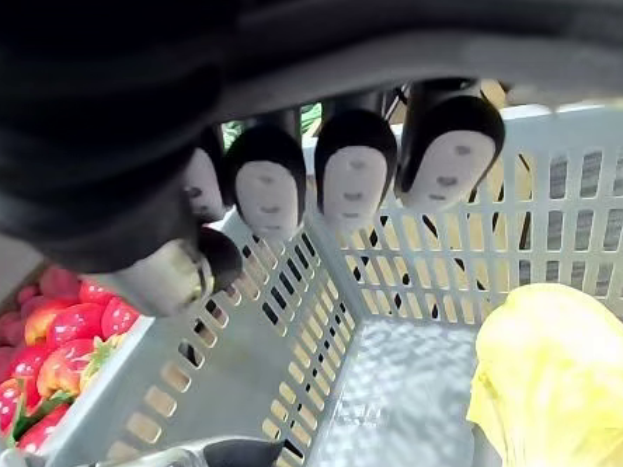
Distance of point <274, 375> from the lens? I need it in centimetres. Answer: ~28.0 cm
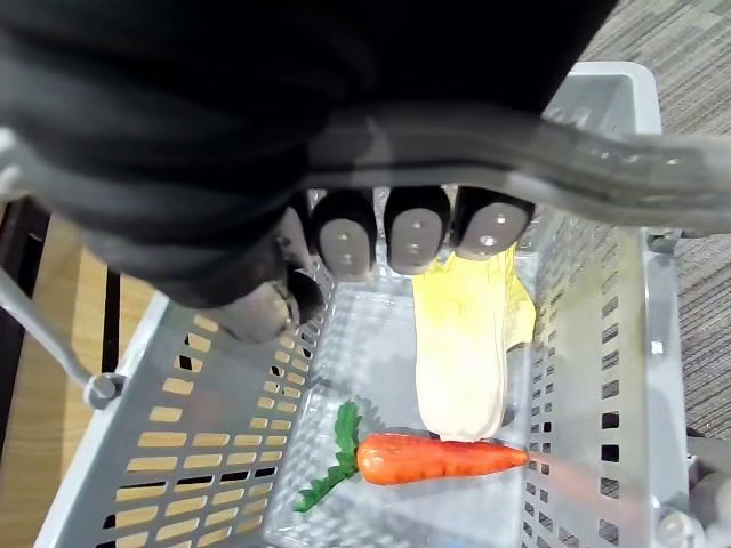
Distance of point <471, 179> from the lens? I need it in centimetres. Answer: ~7.4 cm
